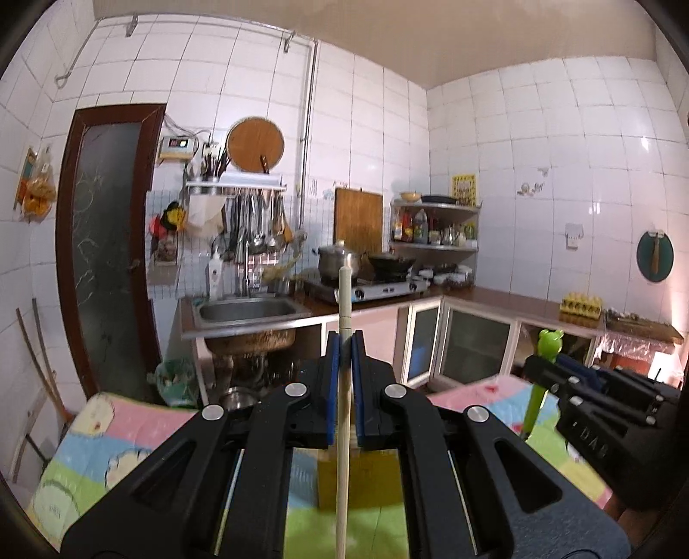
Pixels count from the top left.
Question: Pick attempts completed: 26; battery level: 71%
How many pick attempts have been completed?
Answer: 26 pick attempts have been completed.

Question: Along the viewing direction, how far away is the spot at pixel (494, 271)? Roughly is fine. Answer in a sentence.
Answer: Seen from the camera, the spot at pixel (494, 271) lies at a depth of 1.9 m.

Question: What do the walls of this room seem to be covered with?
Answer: They seem to be covered with white ceramic tiles.

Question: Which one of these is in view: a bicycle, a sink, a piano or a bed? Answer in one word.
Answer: Sink

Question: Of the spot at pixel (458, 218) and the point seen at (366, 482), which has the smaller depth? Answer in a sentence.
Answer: Comparing how far the spot at pixel (458, 218) and the point seen at (366, 482) are from the camera, the nearer is the point seen at (366, 482).

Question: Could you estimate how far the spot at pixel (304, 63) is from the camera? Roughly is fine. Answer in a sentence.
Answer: The estimated depth of the spot at pixel (304, 63) from the camera is 1.5 m.

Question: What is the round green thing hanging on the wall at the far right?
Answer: A cutting board

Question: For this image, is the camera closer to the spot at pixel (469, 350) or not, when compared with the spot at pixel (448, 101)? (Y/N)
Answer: Y

